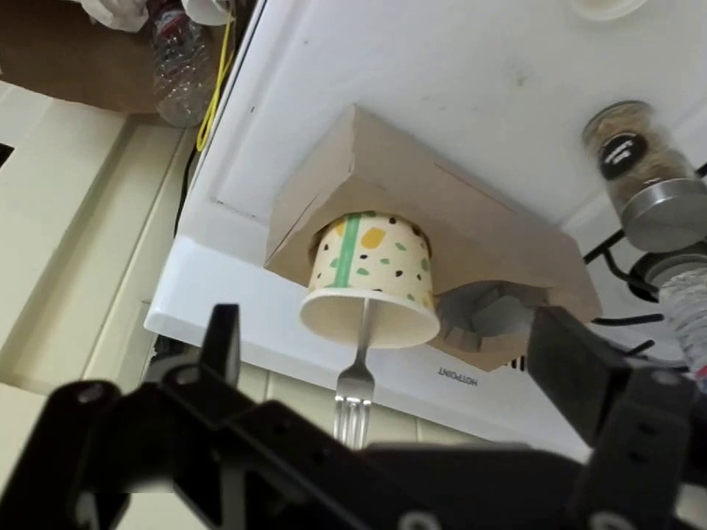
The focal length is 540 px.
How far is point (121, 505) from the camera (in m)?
0.106
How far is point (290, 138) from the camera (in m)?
0.391
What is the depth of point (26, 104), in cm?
83.2
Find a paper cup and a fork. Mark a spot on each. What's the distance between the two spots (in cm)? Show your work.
Paper cup: pixel (373, 251), depth ≈ 32.7 cm
Fork: pixel (356, 381), depth ≈ 37.1 cm
Difference across the image ≈ 8.8 cm
Depth difference = 37.1 - 32.7 = 4.4 cm
Distance = √(difference across the image² + depth difference²) = √(8.8² + 4.4²) = 9.8 cm
